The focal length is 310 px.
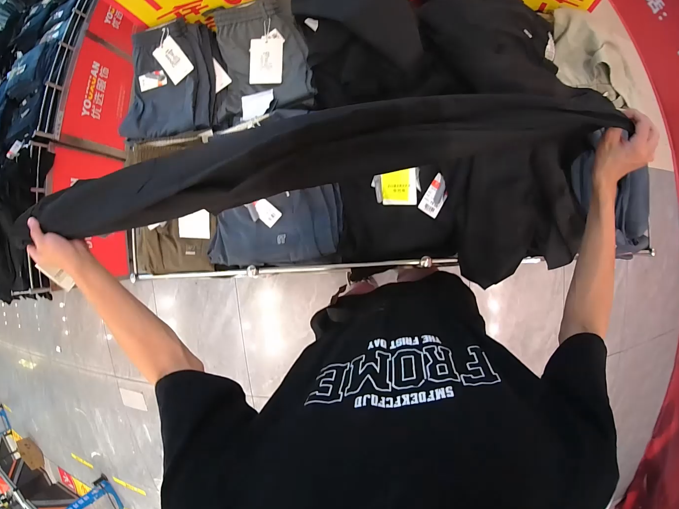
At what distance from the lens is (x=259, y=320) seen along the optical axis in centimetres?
148.1

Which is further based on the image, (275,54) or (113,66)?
(113,66)

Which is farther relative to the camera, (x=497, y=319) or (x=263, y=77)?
(x=497, y=319)

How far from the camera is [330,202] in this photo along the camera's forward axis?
63.6 cm

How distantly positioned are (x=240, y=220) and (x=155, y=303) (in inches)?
52.47

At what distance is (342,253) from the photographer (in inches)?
25.51

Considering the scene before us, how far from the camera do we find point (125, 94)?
129.4cm

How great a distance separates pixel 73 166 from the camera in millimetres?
1016

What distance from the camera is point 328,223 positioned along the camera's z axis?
64.0 centimetres

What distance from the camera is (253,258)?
650 millimetres

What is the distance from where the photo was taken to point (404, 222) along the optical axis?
0.648 m

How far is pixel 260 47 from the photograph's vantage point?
1.939 feet

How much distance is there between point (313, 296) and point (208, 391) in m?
1.117

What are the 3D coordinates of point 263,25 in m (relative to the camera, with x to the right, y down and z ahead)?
(-0.164, -0.556, 0.564)

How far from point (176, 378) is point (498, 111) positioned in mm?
526

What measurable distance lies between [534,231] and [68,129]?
1850 mm

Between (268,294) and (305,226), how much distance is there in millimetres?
904

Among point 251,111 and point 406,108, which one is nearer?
point 406,108

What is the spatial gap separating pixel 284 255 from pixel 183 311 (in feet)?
3.983

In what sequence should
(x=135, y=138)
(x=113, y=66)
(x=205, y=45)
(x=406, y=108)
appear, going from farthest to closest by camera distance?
(x=113, y=66)
(x=135, y=138)
(x=205, y=45)
(x=406, y=108)

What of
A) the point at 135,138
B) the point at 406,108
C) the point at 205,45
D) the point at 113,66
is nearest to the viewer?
the point at 406,108

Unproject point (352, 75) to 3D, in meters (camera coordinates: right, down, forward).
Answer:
(0.034, -0.355, 0.532)

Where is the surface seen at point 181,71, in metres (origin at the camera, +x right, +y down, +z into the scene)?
(-0.378, -0.468, 0.585)
